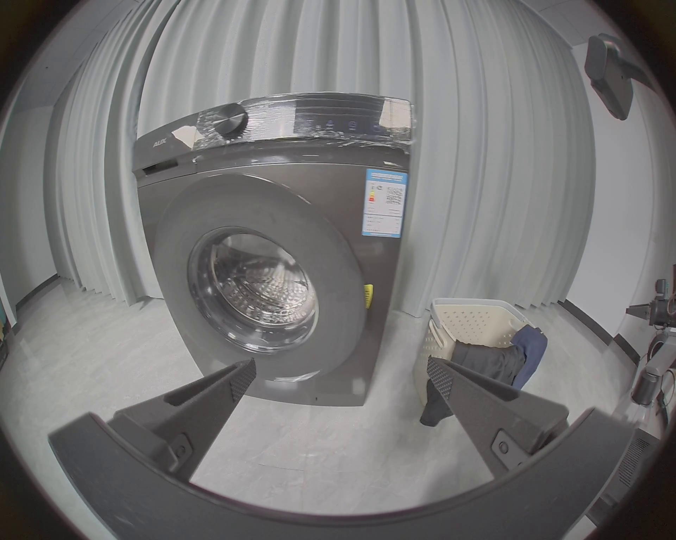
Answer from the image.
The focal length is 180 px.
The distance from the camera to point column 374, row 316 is 37.5 centimeters.
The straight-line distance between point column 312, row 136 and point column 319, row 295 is 25.6 centimeters.
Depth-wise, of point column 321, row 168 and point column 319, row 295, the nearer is point column 321, row 168.
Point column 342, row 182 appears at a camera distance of 26.9 centimeters.
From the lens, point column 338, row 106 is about 22.1 centimeters away.
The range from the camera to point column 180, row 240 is 28.8 centimeters.
